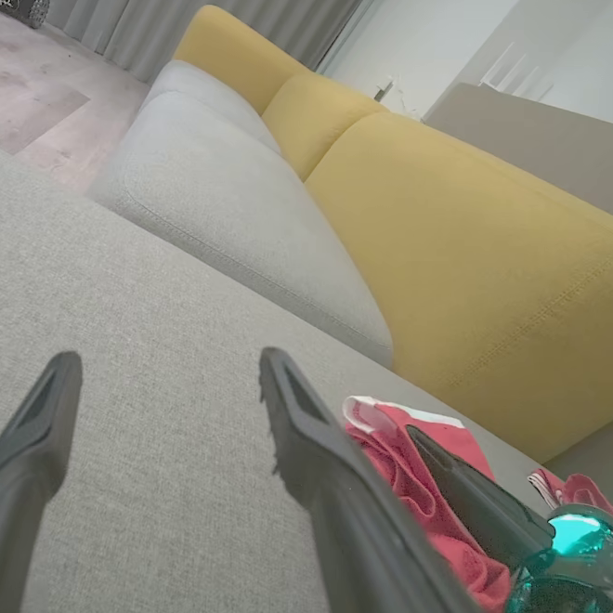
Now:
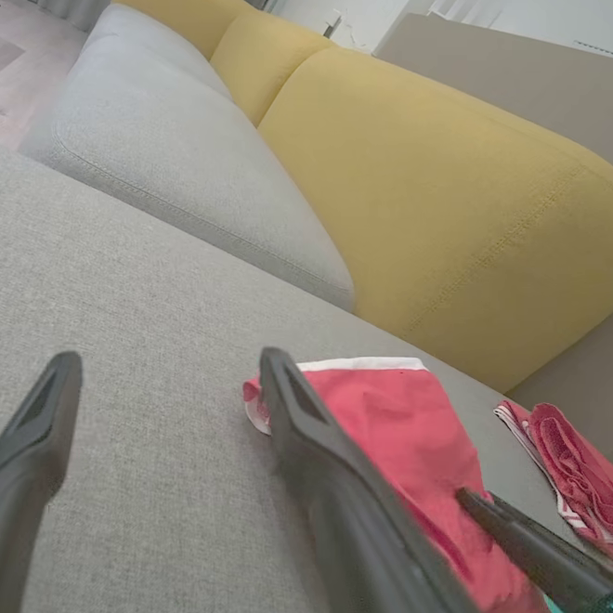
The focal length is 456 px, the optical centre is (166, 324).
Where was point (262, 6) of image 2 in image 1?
[315, 67]
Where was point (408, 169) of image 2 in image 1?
[452, 234]
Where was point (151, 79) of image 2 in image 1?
[209, 135]
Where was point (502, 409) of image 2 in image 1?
[536, 476]
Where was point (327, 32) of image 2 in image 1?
[378, 95]
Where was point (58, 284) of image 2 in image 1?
[132, 323]
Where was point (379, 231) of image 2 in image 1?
[420, 292]
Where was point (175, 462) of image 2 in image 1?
[227, 486]
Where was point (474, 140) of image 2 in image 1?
[518, 212]
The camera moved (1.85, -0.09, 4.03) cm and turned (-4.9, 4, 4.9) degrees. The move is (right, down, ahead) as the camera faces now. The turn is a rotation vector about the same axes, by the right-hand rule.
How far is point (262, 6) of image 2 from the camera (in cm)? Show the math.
Match in image 1: (315, 67)
Lens distortion: too large to triangulate
Depth by eye ≈ 314.3 cm
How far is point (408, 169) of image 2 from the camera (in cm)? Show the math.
Match in image 1: (452, 234)
Lens distortion: small
Without the rotation = (452, 234) rotated by (4.9, -4, -4.9) degrees = (405, 175)
Shift in y = 175 - 169 = 6 px, too small to triangulate
Depth by eye ≈ 81.3 cm
